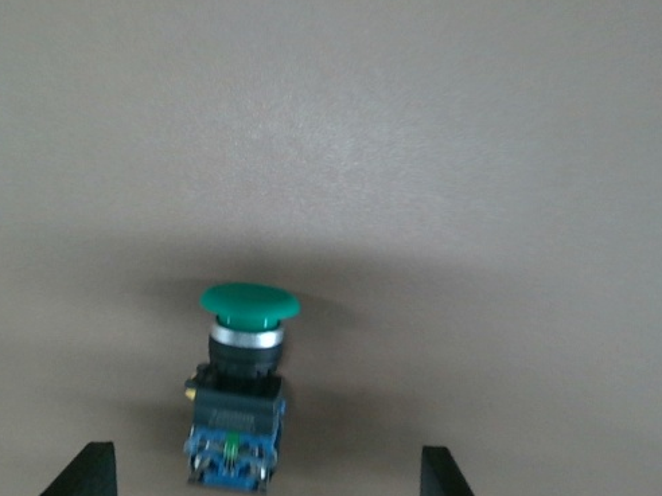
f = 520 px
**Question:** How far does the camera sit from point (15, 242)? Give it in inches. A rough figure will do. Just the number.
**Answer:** 9

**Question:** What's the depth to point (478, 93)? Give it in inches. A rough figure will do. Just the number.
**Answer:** 9

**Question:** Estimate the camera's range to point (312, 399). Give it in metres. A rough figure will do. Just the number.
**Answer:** 0.23

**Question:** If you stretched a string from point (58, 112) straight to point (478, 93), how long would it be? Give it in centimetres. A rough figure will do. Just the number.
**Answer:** 17

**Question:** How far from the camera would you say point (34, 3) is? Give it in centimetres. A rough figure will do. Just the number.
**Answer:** 21

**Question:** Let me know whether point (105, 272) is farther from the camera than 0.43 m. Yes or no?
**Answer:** No

